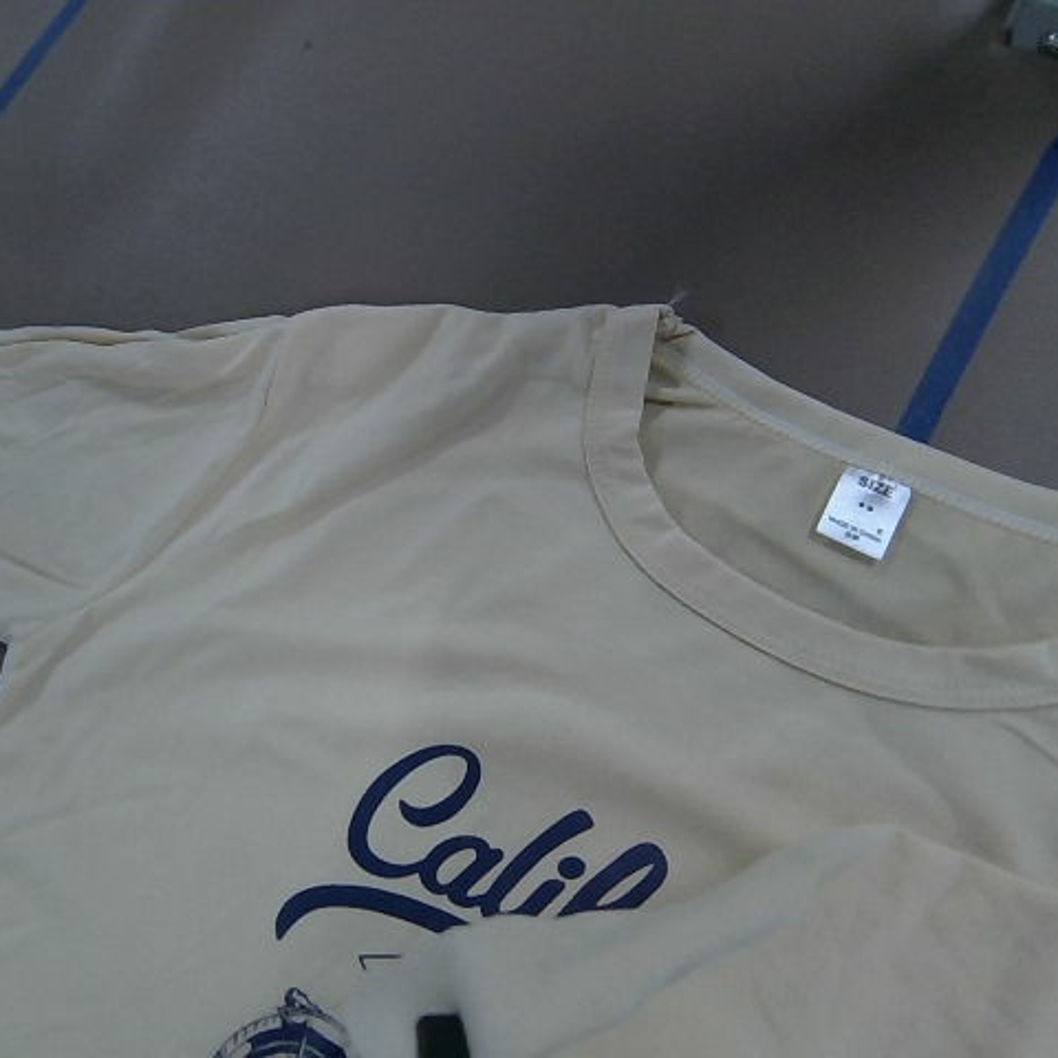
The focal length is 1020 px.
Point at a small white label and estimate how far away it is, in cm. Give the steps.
Location: (865, 508)
Opposite edges: (848, 545), (881, 475)
Size in pixels = sqrt((881 - 848)^2 + (545 - 475)^2) = 77 px
Physical size ≈ 2.5 cm
Distance from the camera = focal length * physical size / size in pixels = 1020 * 2.5 / 77 = 33.1 cm
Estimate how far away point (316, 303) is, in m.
0.384
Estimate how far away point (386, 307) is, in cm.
37.4
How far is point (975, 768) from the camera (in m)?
0.286
